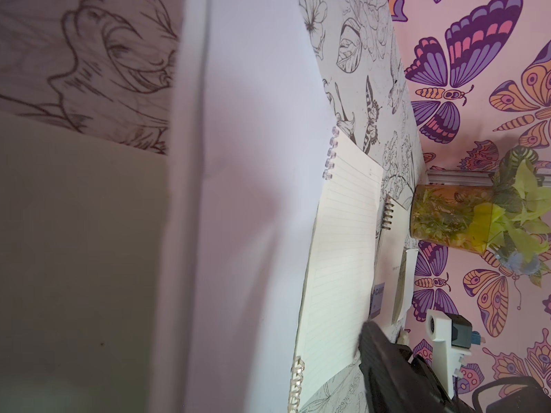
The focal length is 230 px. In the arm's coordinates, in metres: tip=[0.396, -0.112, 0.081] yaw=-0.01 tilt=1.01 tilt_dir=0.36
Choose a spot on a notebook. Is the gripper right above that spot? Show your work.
Notebook: pixel (341, 257)
Where the gripper would land: (210, 286)
Error right in the image ~ 0.156 m
Error up in the image ~ -0.032 m (measured in the arm's xy plane; from this camera angle, the point appears above the landing spot)
Image right, in the arm's axes = (cos(yaw), sin(yaw)) = (cos(-0.01), sin(-0.01)) = (1.000, -0.010)
Image up, in the arm's axes = (-sin(yaw), cos(yaw)) = (0.010, 1.000)
Move = error right * image right + error up * image up = 0.156 * (1.000, -0.010) + (-0.032) * (0.010, 1.000) = (0.156, -0.034) m
New position = tip + move = (0.396, -0.112) + (0.156, -0.034) = (0.552, -0.146) m
Length of the move = sqrt(0.156**2 + (-0.034)**2) = 0.160 m
Lined up (within 0.02 m)? 0.160 >= 0.02, so no
